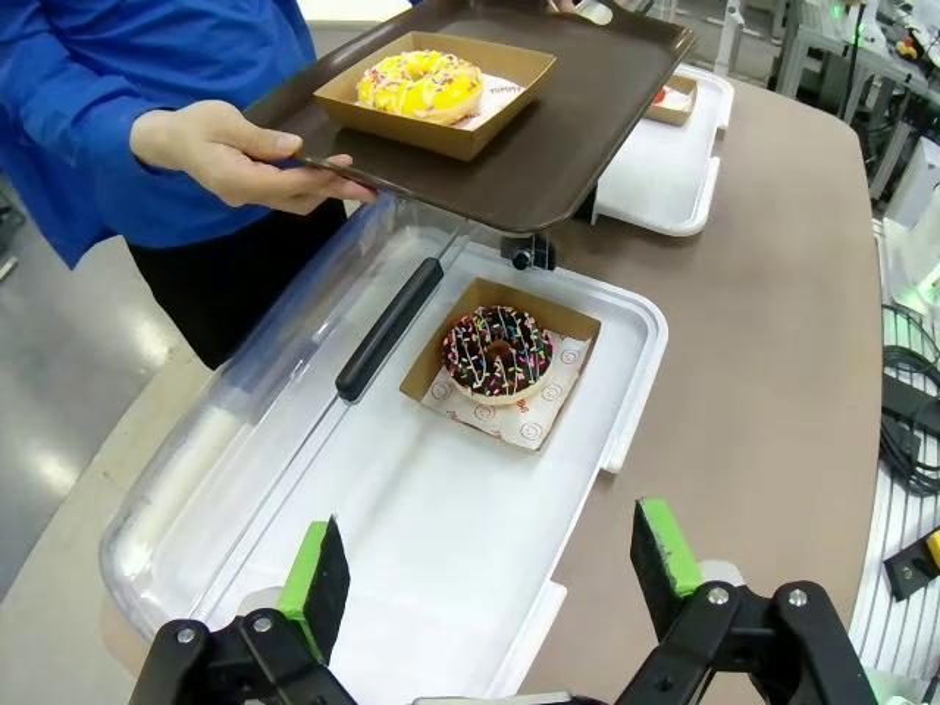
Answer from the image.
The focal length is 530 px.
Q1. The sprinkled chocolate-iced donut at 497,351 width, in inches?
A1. Edge to edge, the sprinkled chocolate-iced donut at 497,351 spans 3.4 inches.

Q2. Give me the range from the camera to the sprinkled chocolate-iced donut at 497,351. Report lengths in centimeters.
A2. The distance from the camera to the sprinkled chocolate-iced donut at 497,351 is 44.7 centimeters.

